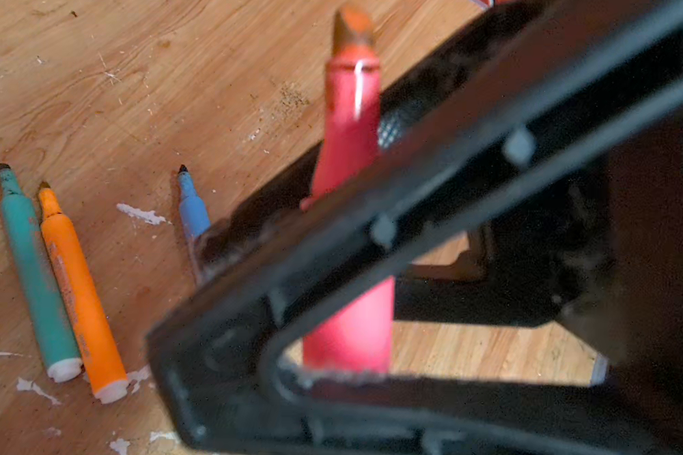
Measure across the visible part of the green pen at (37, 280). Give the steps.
Physical size ≈ 12.1 cm
Edges: (2, 163), (68, 380)
Size in the image = √((68 - 2)² + (380 - 163)²) = 227 px
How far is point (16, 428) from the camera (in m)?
0.212
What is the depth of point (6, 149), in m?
0.269
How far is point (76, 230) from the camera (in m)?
0.259
